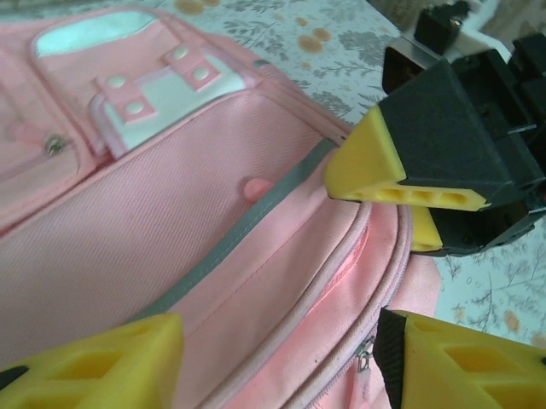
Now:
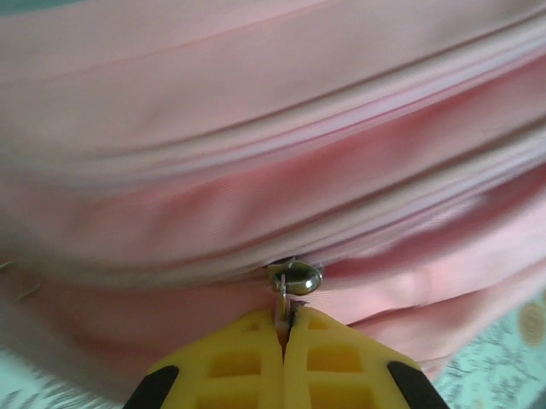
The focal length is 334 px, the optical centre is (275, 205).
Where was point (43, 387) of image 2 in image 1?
out of view
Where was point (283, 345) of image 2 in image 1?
on the gripper
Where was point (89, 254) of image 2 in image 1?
out of view
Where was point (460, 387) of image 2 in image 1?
out of view
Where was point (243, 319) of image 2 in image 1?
on the gripper
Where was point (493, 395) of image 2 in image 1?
out of view
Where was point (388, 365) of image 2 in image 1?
on the gripper
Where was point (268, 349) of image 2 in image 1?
on the gripper
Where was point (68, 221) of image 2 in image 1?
out of view
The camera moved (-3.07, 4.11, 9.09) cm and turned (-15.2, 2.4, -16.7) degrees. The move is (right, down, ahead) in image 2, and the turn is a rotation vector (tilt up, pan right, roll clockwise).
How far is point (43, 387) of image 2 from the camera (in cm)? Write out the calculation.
Match in image 1: out of view, so can't triangulate
Estimated depth ≈ 14.8 cm
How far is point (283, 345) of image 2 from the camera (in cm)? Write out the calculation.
Match in image 1: it moves with the camera, so can't triangulate
Estimated depth ≈ 7.2 cm
